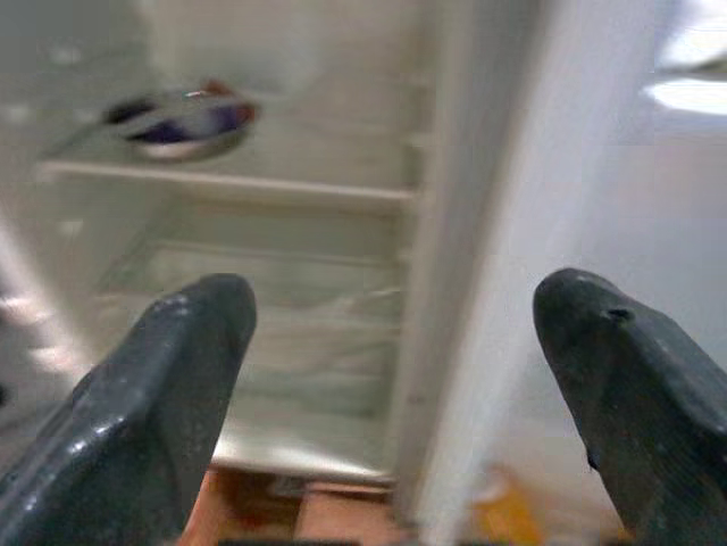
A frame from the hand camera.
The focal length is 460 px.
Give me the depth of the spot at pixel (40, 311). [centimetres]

47.7 centimetres

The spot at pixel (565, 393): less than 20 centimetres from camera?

yes

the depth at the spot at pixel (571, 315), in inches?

3.4 inches

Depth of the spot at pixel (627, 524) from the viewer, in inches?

2.8 inches

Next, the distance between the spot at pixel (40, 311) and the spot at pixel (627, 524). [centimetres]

55.7 centimetres

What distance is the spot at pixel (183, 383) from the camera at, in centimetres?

6.6 centimetres

